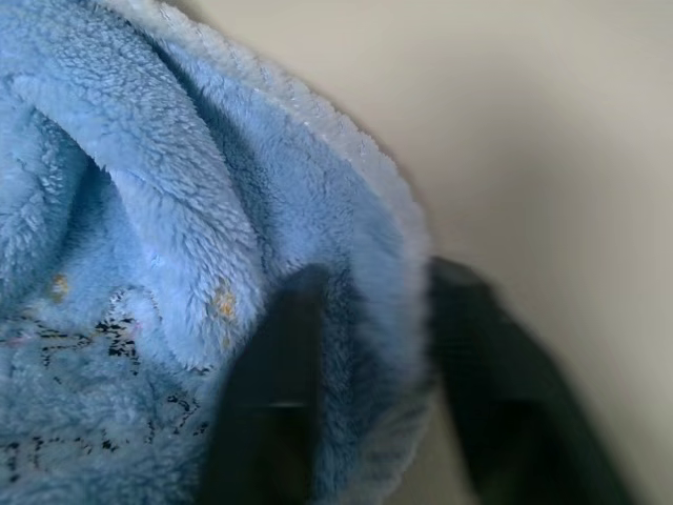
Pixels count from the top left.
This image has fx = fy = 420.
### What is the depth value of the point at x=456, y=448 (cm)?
I'd estimate 7.0cm.

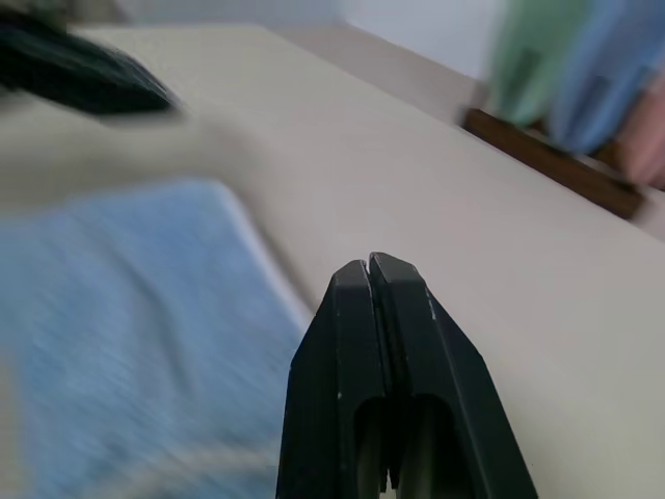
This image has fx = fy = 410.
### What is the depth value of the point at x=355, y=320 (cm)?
I'd estimate 6.9cm.

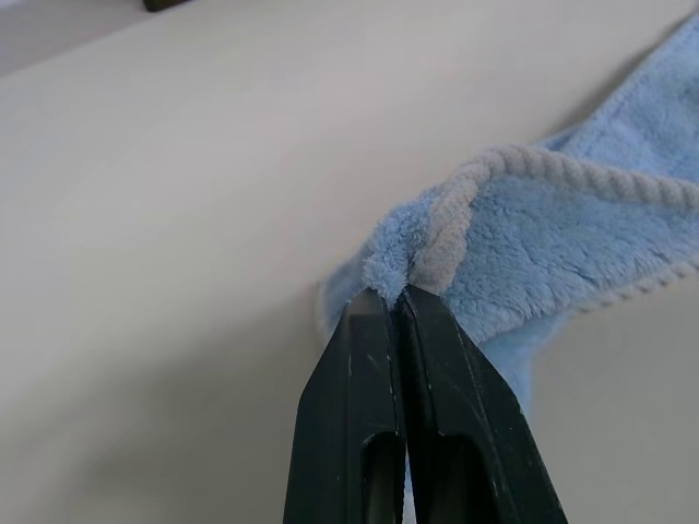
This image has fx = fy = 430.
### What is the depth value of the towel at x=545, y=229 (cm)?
I'd estimate 11.5cm.

